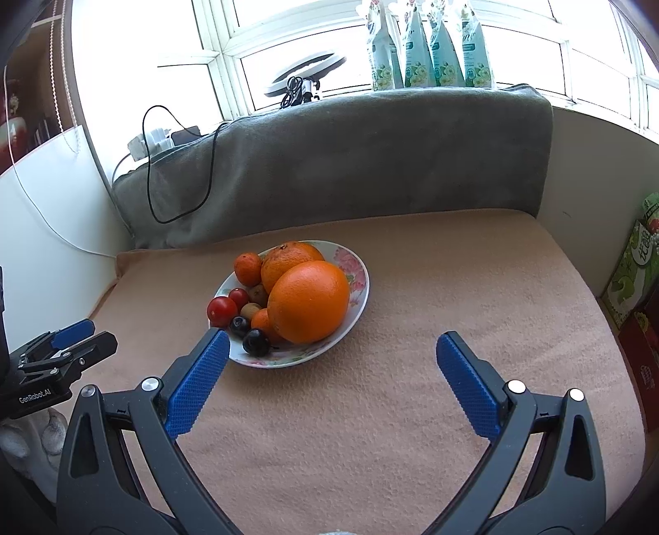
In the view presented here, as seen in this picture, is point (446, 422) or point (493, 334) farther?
point (493, 334)

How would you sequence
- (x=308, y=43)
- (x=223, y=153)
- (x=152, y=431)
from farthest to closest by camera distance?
(x=308, y=43), (x=223, y=153), (x=152, y=431)

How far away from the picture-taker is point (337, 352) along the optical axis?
0.725ft

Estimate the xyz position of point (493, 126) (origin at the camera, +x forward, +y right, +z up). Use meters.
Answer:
(0.242, 0.207, 0.169)

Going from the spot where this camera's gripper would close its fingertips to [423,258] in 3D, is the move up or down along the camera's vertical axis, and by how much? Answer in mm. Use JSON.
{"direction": "up", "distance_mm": 38}

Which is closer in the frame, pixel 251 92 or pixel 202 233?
pixel 202 233

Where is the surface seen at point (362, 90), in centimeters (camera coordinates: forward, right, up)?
(86.2, 12.8, 68.7)

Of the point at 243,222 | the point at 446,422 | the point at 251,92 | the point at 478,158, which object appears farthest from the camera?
the point at 251,92

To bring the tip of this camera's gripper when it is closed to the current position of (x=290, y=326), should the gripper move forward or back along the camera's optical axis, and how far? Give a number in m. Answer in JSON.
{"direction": "forward", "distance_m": 0.059}

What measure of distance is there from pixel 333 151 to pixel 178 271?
0.337 metres

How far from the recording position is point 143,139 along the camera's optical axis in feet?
1.093

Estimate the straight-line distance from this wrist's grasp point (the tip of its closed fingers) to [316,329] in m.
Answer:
0.065

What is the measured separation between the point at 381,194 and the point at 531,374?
28.5 cm

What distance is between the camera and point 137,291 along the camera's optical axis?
386 millimetres

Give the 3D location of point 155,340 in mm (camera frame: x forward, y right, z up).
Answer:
(278, -243, -113)

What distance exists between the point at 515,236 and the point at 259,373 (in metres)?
0.350

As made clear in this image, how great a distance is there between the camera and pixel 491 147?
260mm

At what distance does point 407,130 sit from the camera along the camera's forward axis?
274 mm

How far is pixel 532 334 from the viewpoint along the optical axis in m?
0.172

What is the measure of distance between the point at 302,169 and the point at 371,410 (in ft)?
0.947

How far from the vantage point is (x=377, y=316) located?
244mm

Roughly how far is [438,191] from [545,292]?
19.6 centimetres

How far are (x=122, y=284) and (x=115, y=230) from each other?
135 mm

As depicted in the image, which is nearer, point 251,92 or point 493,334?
point 493,334

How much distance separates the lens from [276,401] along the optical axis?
0.190 m

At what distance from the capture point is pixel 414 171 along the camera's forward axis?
30.8 centimetres

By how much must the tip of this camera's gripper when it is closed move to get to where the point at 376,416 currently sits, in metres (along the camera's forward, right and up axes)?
(0.034, 0.033, -0.082)
